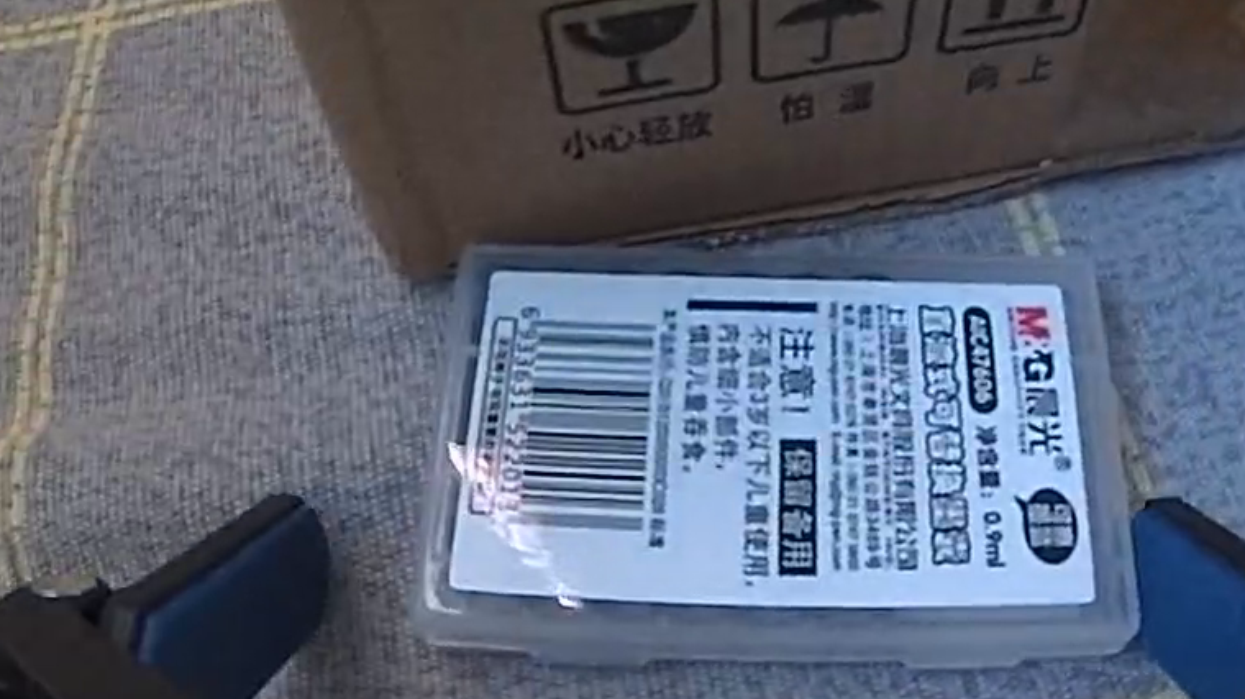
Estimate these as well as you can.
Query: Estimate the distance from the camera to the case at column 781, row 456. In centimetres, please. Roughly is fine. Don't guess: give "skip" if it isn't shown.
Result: 15 cm
